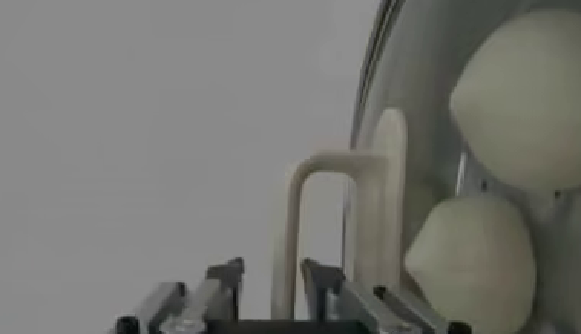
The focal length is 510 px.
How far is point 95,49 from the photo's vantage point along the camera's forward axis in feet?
1.68

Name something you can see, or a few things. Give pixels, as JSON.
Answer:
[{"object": "cream handle", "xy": [380, 210]}]

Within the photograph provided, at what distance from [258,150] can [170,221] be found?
0.12 meters

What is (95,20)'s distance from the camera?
51.4cm

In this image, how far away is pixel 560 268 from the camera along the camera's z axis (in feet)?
0.76

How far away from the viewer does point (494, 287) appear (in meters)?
0.23

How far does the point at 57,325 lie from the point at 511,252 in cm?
43.8

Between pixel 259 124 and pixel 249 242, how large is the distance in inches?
4.87

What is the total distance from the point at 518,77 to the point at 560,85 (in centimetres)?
1.4

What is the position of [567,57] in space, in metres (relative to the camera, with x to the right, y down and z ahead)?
(0.103, -0.041, 0.193)

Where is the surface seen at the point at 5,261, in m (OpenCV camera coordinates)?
(-0.286, 0.094, 0.489)

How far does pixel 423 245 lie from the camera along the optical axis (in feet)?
0.85

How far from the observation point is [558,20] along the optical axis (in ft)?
0.66

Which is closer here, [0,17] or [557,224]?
[557,224]

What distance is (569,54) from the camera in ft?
0.63

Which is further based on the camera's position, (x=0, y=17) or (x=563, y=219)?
(x=0, y=17)

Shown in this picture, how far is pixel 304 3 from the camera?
1.778ft
